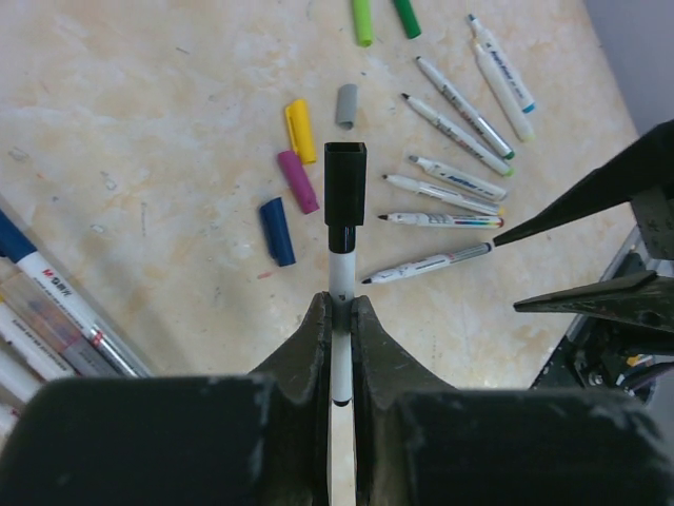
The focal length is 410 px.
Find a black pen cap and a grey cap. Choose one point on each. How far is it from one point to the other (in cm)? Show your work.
Black pen cap: pixel (344, 157), depth ~ 11.7 cm
Grey cap: pixel (348, 95), depth ~ 29.1 cm
Difference across the image ~ 8.5 cm
Depth difference = 29.1 - 11.7 = 17.4 cm
Distance = sqrt(difference across the image**2 + depth difference**2) = sqrt(8.5**2 + 17.4**2) = 19.4 cm
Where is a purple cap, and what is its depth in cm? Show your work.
Location: (289, 160)
Edges: (285, 152), (311, 210)
Size in the image = sqrt((311 - 285)**2 + (210 - 152)**2) = 64 px
Real size ~ 4.0 cm
Distance = focal length * real size / size in the image = 410 * 4.0 / 64 = 25.6 cm
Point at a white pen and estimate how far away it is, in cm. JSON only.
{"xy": [424, 111], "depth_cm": 33.3}
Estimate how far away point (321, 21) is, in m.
0.298
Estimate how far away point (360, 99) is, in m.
0.307
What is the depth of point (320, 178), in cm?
28.0
